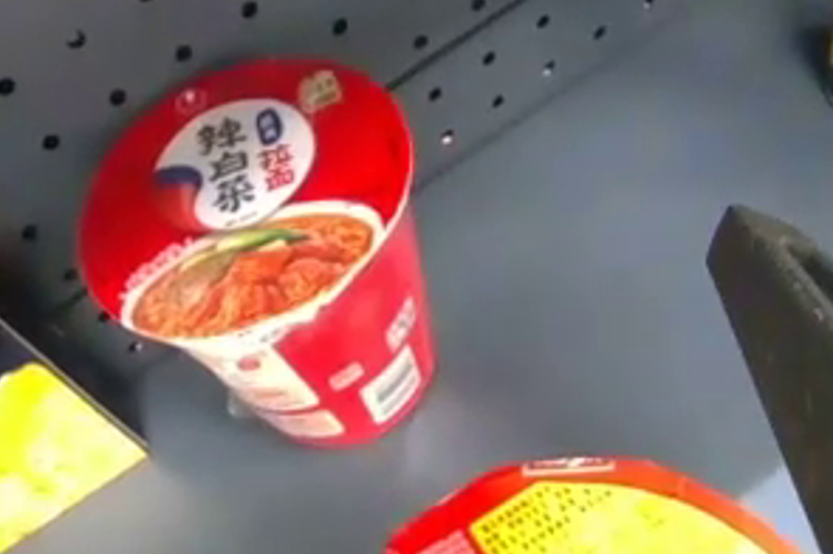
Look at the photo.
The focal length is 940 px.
Tell me how far into the scene the can at [252, 264] sits, measured from the camera. Tell me briefly. Answer: Roughly 24.6cm from the viewpoint.
For a 7cm opening, is the can at [252, 264] narrow enough? Write 1 for yes and 0 for no. Answer: 0
